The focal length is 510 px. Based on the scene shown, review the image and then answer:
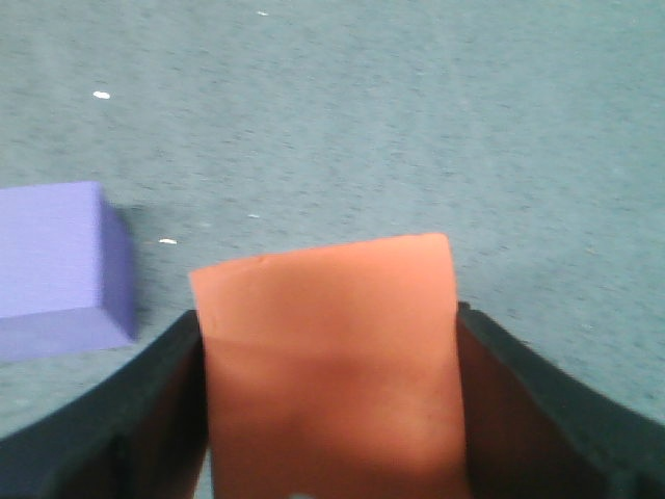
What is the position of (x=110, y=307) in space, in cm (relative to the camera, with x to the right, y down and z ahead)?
(-9.6, 3.5, 22.2)

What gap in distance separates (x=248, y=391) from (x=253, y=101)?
0.269 meters

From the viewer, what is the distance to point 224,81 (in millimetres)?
348

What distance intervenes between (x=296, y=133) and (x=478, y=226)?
0.427ft

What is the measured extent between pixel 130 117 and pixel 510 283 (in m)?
0.255

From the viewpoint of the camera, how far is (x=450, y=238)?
309mm

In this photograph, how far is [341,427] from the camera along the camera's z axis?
0.103 meters

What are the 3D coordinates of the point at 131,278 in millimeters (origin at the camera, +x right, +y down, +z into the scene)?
(-105, 27, 267)

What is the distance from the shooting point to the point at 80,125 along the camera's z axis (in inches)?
12.49

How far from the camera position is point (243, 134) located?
1.077ft

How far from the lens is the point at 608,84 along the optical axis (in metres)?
0.387

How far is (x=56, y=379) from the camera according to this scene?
0.247 metres

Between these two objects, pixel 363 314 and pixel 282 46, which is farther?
pixel 282 46

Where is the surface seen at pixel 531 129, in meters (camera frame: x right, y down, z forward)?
(0.138, -0.068, 0.358)

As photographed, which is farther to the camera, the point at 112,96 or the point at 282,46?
the point at 282,46

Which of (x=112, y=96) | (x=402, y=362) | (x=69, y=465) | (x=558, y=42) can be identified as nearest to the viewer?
(x=69, y=465)

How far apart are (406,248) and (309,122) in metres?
0.240

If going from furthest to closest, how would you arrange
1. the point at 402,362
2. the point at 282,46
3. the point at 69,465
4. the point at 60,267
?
the point at 282,46 → the point at 60,267 → the point at 402,362 → the point at 69,465

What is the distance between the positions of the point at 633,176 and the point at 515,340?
30.5 centimetres

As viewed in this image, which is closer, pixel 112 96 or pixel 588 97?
pixel 112 96

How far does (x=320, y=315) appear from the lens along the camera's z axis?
0.353 ft

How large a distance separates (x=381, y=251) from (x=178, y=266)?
0.631 ft

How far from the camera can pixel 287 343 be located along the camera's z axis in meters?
0.106
